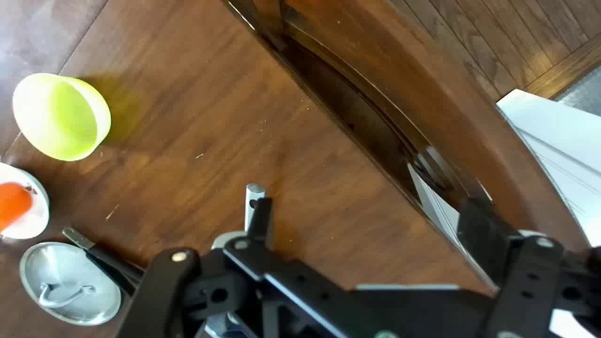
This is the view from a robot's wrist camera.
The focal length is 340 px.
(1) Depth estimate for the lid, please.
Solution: Its depth is about 64.2 centimetres.
